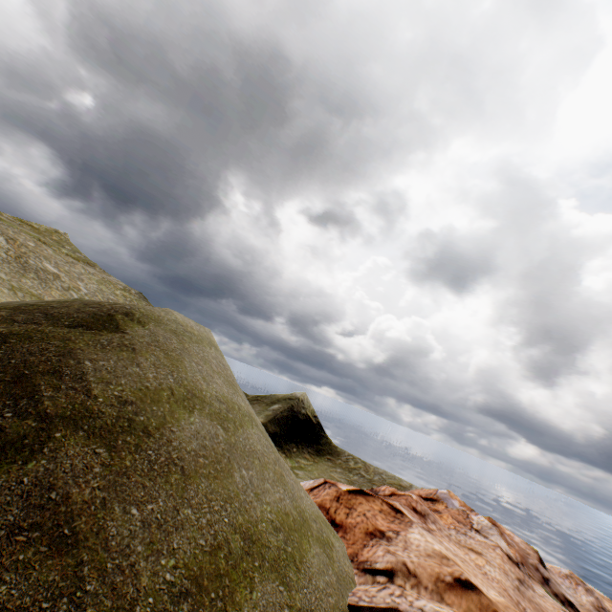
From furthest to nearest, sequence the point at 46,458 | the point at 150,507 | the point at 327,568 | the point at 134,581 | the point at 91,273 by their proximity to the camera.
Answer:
the point at 91,273
the point at 327,568
the point at 150,507
the point at 46,458
the point at 134,581

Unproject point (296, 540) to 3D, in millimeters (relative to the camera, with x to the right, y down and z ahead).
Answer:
(-229, 5919, 7715)

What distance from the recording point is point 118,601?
13.5 feet

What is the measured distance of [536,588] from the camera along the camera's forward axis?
17156 mm

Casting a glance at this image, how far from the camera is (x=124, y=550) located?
4559 millimetres

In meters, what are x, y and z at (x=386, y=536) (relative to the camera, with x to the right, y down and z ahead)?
(3.06, 8.76, 11.60)

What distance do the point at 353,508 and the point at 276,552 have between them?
7.62 meters

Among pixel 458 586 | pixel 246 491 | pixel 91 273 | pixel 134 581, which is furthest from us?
pixel 91 273

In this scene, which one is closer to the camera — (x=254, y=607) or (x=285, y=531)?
(x=254, y=607)

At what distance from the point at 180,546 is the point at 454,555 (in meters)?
12.4

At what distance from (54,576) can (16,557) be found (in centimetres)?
51

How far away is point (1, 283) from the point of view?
21.3m

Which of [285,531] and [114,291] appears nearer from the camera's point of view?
[285,531]

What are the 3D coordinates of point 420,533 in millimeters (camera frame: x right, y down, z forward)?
(4461, 8866, 11945)

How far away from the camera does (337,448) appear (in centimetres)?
2786

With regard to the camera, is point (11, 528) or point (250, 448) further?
point (250, 448)

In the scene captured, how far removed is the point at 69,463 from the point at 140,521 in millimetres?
1483

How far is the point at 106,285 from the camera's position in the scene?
39750mm

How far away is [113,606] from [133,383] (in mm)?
3922

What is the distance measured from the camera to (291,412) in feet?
93.3

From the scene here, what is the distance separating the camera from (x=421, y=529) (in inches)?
494

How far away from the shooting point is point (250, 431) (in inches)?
372

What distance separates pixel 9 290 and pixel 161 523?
2488 centimetres
